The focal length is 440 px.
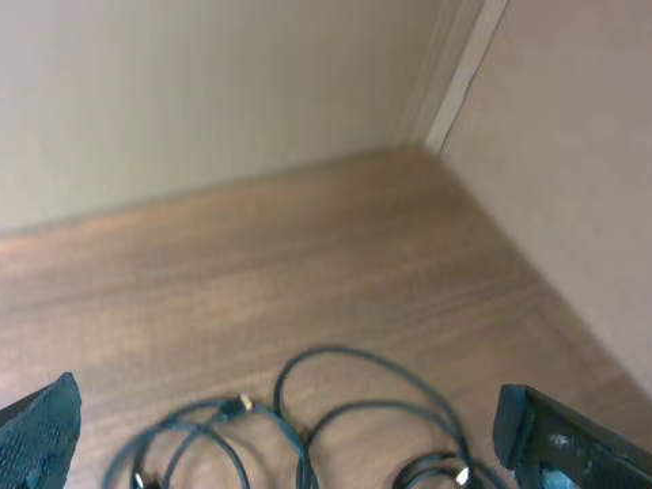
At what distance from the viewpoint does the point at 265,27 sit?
43.0cm

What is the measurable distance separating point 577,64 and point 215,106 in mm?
377

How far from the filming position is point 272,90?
0.491 m

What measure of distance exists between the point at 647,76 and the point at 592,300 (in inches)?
9.16

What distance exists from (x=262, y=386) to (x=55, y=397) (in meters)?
0.349

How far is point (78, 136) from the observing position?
0.423m

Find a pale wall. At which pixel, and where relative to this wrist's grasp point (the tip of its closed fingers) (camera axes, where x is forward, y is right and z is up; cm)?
(137, 95), offset (32.6, -17.9, 18.2)

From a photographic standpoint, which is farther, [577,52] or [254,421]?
[577,52]

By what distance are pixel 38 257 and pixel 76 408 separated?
0.450 m

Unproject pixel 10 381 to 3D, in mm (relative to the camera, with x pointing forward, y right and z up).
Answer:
(376, -286, -124)

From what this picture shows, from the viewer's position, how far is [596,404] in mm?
460

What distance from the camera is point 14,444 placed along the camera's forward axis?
6.9cm

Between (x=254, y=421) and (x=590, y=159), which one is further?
(x=590, y=159)

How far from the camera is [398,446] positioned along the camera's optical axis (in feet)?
1.316

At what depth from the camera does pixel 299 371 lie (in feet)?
1.406

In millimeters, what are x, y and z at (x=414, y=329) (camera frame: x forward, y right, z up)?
(479, 94, -91)

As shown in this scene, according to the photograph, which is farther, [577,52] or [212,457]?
[577,52]

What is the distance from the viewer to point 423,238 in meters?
0.563
